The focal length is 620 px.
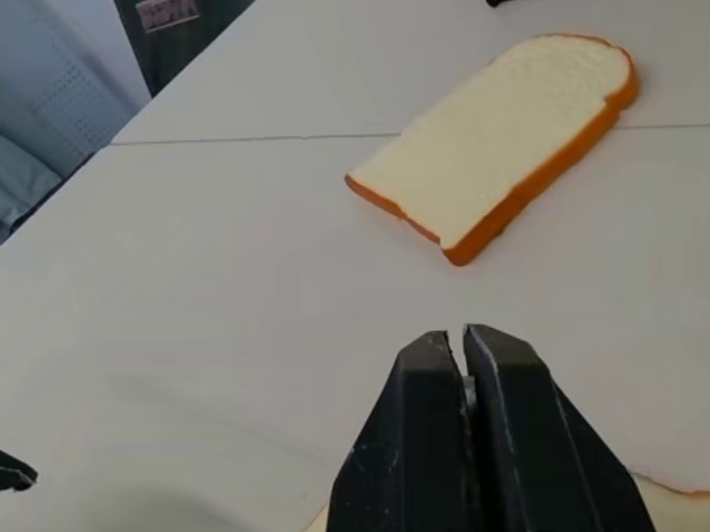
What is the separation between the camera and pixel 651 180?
24.4 cm

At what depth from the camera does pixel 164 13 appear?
41.06 inches

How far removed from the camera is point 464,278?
26.0cm

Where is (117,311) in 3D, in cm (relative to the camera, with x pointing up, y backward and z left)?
(-3.0, -40.5, 15.2)

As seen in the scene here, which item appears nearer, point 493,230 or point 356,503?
point 356,503

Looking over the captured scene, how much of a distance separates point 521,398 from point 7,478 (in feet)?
0.60

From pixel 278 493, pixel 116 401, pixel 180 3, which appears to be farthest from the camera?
pixel 180 3

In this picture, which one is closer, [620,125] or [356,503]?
[356,503]

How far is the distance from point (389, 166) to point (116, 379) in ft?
0.63

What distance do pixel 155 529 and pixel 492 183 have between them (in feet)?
0.68

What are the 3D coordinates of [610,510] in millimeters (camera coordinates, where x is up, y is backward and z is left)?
(-25, -60, -26)

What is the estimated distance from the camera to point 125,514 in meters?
0.27

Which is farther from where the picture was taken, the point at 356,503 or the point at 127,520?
the point at 127,520

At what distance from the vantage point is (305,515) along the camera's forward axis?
0.22 meters

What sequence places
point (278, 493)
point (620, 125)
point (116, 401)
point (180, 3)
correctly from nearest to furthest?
point (278, 493) → point (620, 125) → point (116, 401) → point (180, 3)

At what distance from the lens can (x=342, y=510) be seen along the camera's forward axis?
0.07 metres

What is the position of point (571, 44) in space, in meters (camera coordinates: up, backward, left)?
(0.116, -0.319, -0.114)

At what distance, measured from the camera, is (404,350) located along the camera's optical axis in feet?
0.29

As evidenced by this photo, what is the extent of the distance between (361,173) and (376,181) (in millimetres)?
17

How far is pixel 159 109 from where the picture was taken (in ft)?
2.21

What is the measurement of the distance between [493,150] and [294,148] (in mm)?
180

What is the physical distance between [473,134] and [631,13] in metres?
0.12

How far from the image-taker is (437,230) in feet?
0.90
